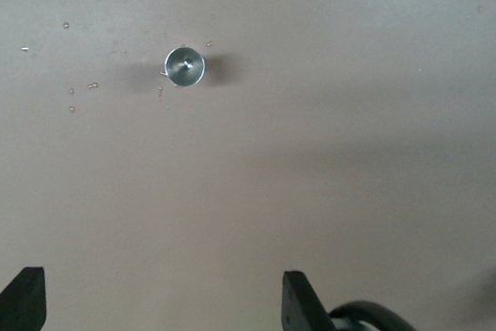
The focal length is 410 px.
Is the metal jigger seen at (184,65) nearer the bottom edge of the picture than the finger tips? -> no
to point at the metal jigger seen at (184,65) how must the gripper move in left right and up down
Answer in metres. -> 0.004 right / 0.122 up
